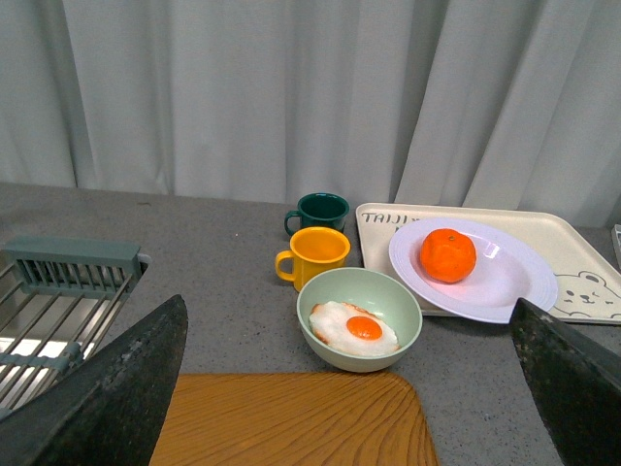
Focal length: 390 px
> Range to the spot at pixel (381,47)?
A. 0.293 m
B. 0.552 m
B
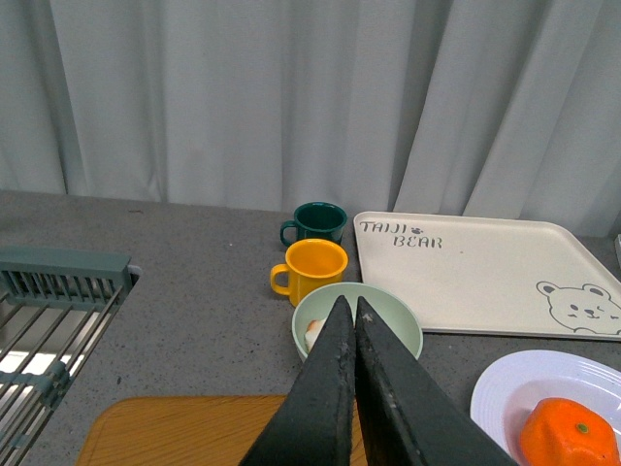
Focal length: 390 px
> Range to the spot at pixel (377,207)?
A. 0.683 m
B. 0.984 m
A
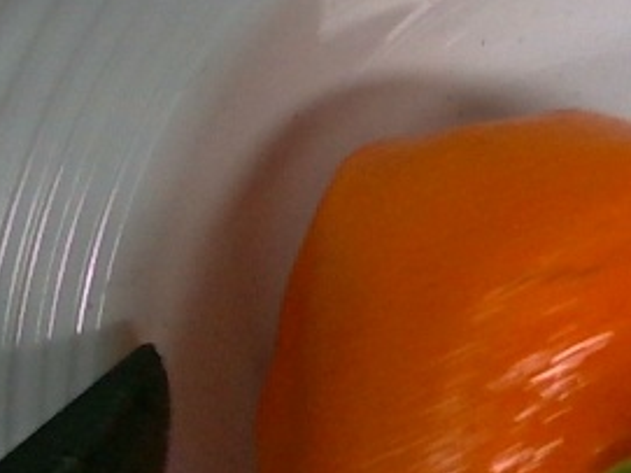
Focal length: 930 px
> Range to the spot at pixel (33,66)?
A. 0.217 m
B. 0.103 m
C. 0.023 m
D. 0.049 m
B
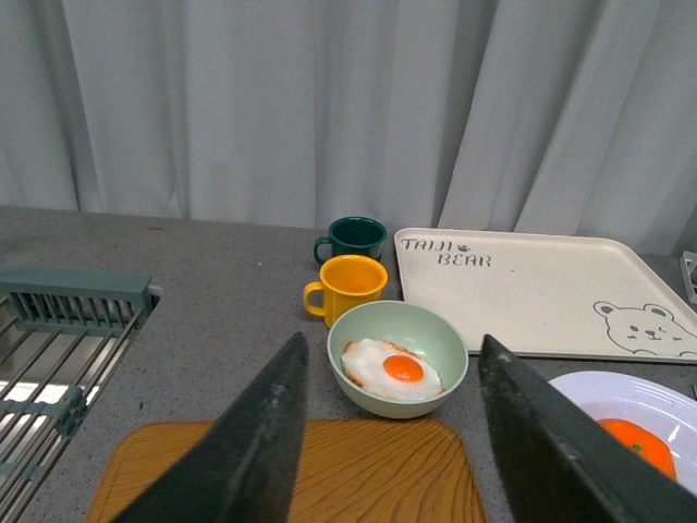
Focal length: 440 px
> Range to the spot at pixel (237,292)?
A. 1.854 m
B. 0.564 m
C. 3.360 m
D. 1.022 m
B
